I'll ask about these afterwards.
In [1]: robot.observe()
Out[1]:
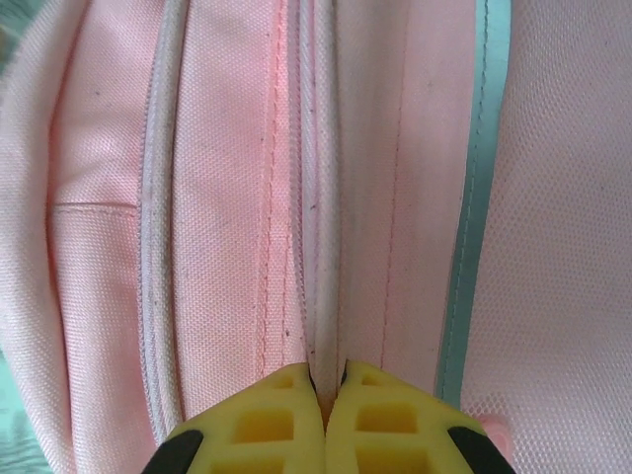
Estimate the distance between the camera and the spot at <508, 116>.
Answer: 0.119 m
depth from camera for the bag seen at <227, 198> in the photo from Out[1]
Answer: 0.115 m
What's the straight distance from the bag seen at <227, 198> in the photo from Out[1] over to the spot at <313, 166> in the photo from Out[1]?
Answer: 0.043 m
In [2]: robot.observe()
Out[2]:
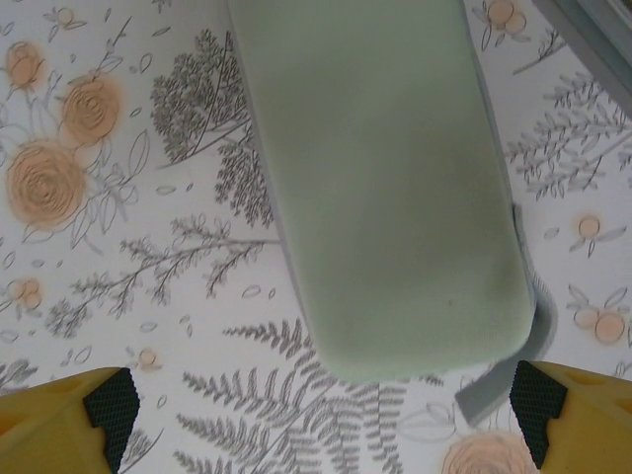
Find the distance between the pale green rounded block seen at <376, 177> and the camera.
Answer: 0.118 m
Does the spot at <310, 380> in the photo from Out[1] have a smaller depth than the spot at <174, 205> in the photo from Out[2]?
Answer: yes
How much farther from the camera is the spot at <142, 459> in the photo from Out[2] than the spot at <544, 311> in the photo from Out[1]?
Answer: 0.060 m
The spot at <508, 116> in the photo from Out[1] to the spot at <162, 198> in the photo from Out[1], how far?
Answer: 0.107 m
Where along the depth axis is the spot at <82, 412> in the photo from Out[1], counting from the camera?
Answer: 0.128 m
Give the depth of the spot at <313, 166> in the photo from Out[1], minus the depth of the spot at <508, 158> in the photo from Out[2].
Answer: -0.075 m
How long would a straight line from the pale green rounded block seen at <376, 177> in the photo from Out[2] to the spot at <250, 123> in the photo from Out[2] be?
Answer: 0.072 m
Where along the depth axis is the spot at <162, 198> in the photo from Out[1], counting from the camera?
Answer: 0.109 m
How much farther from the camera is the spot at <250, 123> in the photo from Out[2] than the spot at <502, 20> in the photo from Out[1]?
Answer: 0.045 m
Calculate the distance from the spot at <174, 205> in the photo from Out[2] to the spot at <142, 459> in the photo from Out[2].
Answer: 0.120 m
